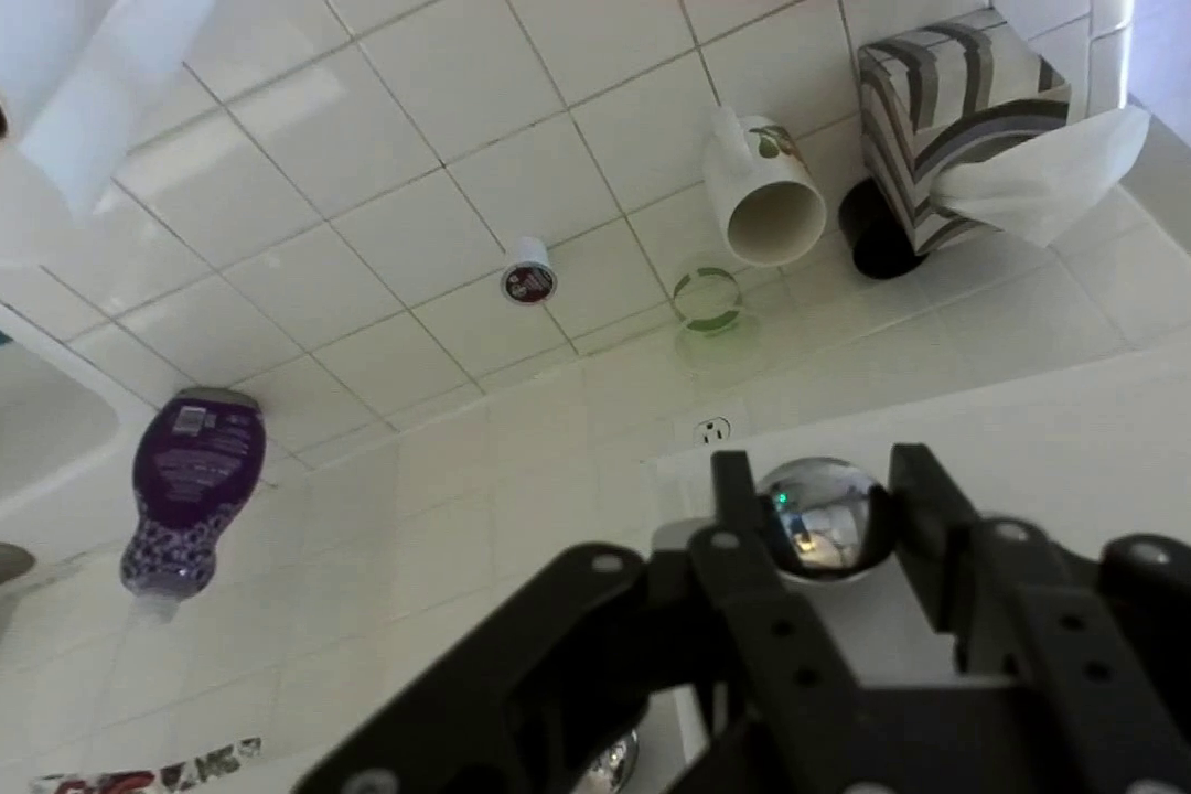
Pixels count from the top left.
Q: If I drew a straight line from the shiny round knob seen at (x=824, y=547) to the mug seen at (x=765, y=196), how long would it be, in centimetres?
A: 53.0
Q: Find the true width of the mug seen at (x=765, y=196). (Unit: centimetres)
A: 7.5
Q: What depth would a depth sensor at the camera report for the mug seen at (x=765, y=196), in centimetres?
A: 65.2
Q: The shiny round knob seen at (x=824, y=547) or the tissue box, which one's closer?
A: shiny round knob
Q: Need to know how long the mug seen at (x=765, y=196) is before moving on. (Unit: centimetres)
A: 13.3
